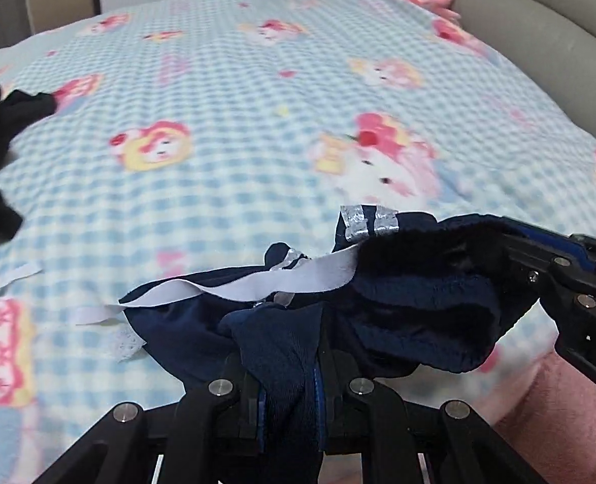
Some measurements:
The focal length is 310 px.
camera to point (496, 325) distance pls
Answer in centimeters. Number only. 12.0
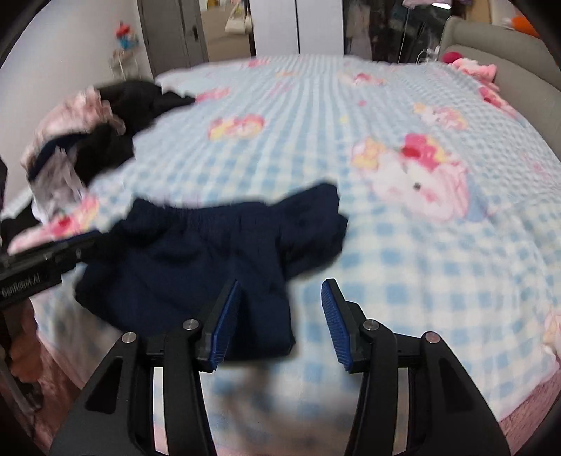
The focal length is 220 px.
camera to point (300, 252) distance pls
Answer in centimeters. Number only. 15.5
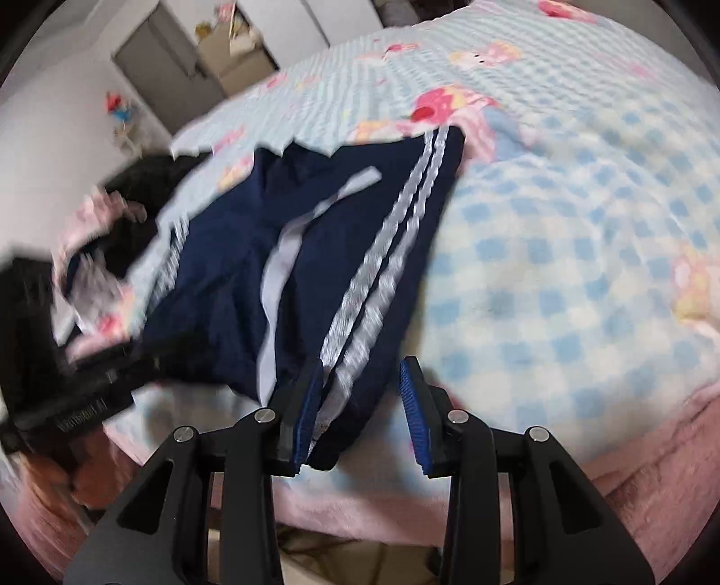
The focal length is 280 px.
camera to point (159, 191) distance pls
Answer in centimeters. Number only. 49.6
